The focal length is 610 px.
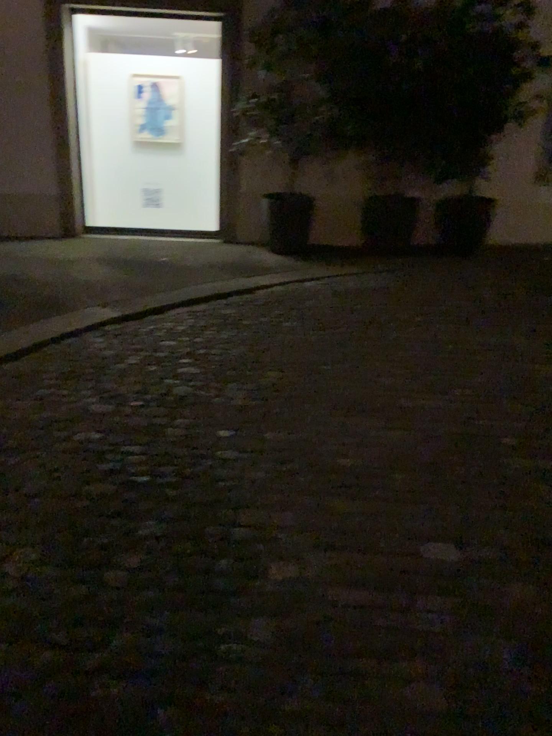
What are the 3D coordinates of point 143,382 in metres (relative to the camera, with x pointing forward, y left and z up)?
(3.28, 0.70, -0.12)

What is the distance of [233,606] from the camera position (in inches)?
70.4

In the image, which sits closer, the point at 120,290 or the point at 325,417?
the point at 325,417

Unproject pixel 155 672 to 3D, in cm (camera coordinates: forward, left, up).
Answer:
(158, 31, -81)

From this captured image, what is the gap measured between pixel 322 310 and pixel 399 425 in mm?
1860

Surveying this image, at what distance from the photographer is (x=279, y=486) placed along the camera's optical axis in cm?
238

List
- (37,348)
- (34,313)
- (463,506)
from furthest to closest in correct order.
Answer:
(34,313) → (37,348) → (463,506)

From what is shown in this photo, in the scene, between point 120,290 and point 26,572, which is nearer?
point 26,572

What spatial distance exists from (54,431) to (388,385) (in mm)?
1688

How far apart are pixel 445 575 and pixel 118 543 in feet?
3.52

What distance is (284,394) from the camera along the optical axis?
10.4 ft

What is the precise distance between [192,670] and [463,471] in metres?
1.37

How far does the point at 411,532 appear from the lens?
2.11 m

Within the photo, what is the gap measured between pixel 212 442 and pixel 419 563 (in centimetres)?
108

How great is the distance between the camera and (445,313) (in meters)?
4.50

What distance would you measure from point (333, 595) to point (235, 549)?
373mm

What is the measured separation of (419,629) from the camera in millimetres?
1696

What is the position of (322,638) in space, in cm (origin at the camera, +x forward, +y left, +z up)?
(168, -13, -76)

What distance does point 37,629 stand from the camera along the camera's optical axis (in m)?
1.71

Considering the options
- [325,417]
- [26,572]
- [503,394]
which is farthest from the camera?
[503,394]

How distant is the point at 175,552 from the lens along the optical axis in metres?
2.02

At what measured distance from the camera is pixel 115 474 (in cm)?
244

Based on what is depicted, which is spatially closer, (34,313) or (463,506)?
(463,506)
